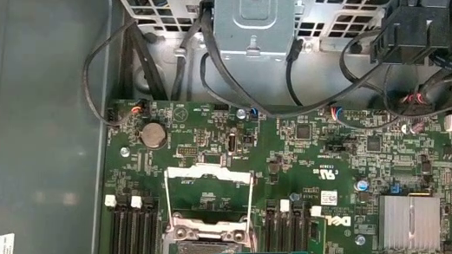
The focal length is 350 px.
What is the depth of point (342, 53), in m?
0.276
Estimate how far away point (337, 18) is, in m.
0.263
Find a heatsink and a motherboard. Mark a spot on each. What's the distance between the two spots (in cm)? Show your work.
Heatsink: pixel (409, 218), depth ≈ 26.6 cm
Motherboard: pixel (383, 205), depth ≈ 26.8 cm
Gap across the image ≈ 2.1 cm
Depth gap = 26.8 − 26.6 = 0.2 cm
Distance = √(gap across the image² + depth gap²) = √(2.1² + 0.2²) = 2.1 cm
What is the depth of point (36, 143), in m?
0.196
